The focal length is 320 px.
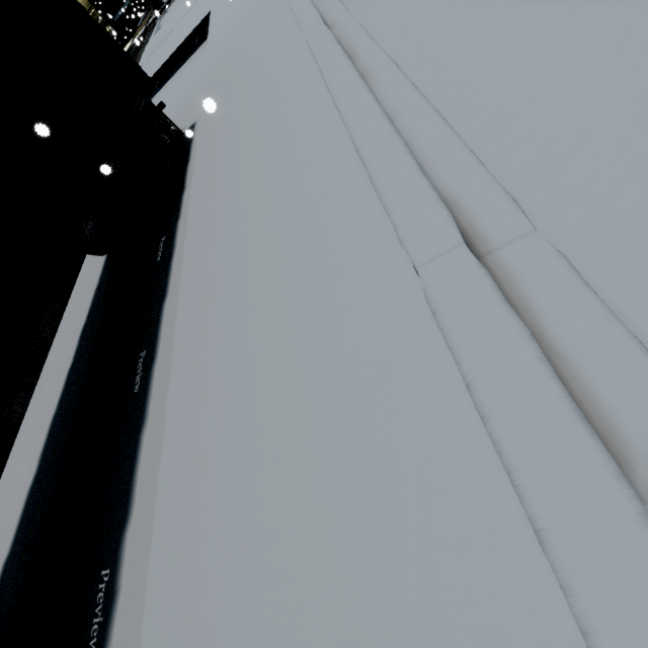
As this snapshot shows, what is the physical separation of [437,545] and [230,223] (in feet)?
11.9

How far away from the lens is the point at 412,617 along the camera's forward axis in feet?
4.57

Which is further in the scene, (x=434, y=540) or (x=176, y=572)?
(x=176, y=572)

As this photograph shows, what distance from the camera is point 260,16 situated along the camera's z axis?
7.21 metres

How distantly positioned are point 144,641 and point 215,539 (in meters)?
0.78

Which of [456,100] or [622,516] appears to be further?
[456,100]

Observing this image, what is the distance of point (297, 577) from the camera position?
1728 mm

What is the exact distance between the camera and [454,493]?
150 centimetres

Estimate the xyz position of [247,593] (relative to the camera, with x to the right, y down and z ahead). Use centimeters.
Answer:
(-43, 153, 184)

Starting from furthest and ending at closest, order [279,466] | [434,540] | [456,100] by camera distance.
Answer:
[456,100] → [279,466] → [434,540]

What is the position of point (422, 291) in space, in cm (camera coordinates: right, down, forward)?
(62, -21, 203)

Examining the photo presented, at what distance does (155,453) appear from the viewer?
3576 mm

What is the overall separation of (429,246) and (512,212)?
23.5 inches

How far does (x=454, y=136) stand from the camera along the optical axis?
269cm

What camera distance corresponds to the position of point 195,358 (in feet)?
10.1

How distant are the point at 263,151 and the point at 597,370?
4.14 meters

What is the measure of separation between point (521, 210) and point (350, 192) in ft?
4.36

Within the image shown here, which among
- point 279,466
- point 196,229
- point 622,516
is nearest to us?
point 622,516

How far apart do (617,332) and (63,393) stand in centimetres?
739

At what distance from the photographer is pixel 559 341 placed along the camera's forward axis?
1.67m

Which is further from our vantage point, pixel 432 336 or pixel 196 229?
pixel 196 229

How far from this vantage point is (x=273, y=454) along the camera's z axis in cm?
214

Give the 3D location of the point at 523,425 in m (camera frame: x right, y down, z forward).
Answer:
(0.88, 0.45, 1.43)
